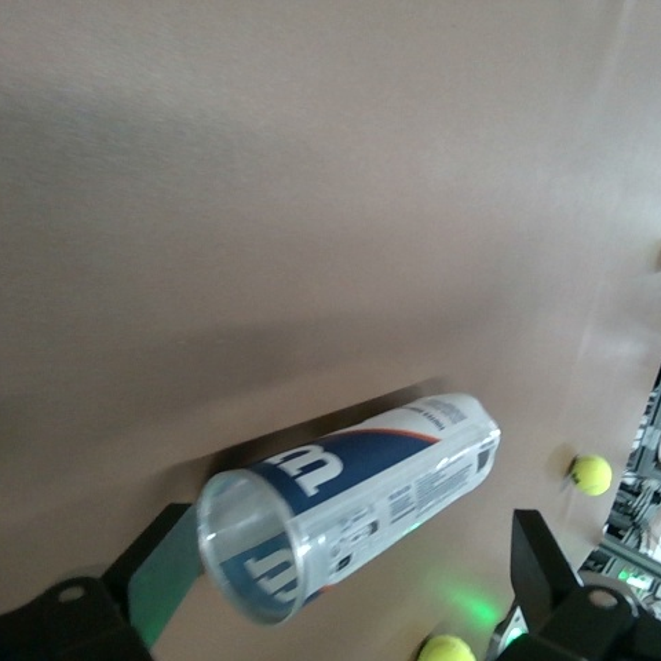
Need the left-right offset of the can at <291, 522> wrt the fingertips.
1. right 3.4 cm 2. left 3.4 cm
2. left 3.4 cm
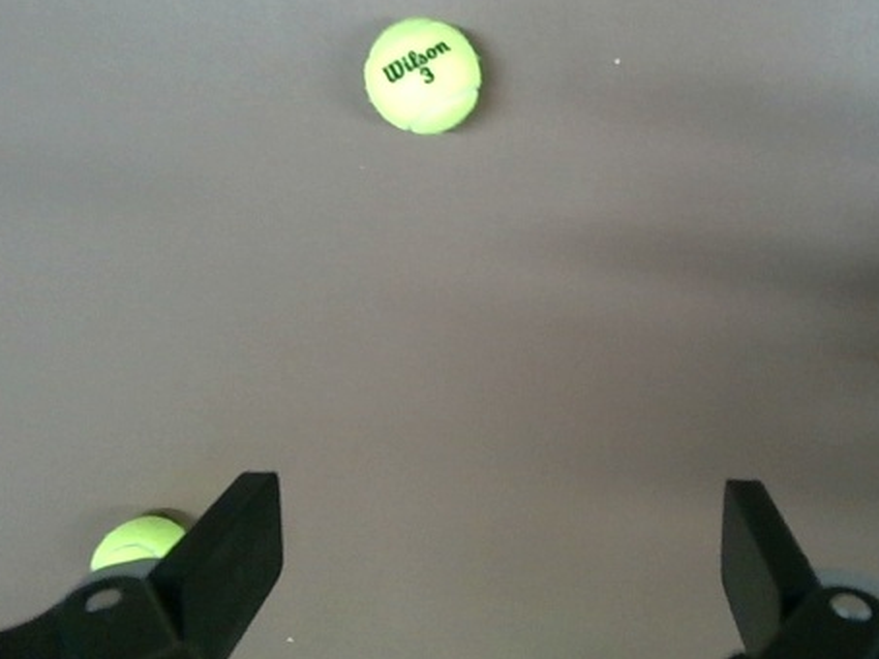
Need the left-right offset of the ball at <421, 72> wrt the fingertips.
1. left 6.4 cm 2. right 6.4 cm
1. left 6.4 cm
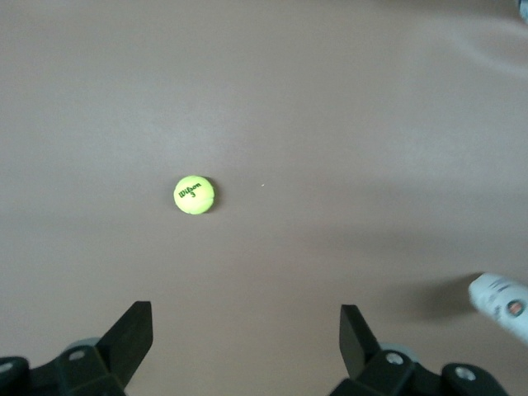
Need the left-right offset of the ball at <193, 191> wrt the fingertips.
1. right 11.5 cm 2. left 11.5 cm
2. left 11.5 cm
